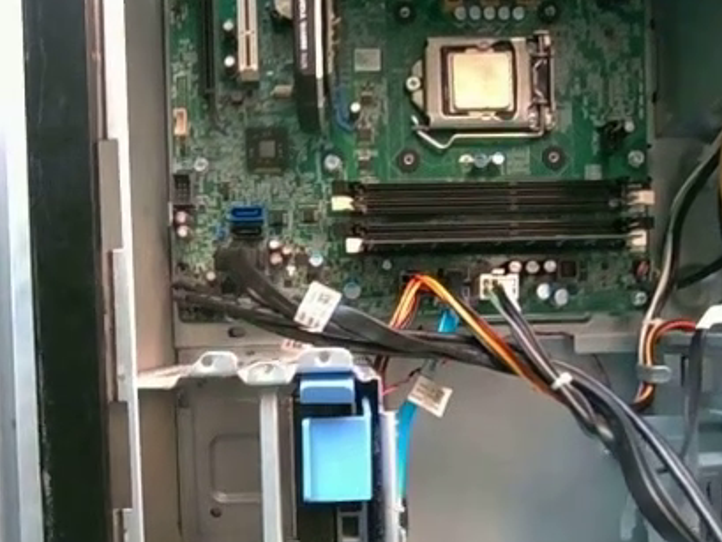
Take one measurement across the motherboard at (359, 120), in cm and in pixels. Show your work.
True span ≈ 24.4 cm
Edge pixels: (172, 120), (648, 120)
Span in the image = 648 − 172 = 476 px
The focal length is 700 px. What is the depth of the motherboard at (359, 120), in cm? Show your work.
Depth = focal length × true span / span in the image = 700 × 24.4 / 476 = 35.9 cm
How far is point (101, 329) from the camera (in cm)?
19.7
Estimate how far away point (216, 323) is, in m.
0.357
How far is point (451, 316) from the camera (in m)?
0.320
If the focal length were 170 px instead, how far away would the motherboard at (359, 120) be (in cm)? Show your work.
Depth = focal length × true span / span in the image = 170 × 24.4 / 476 = 8.7 cm
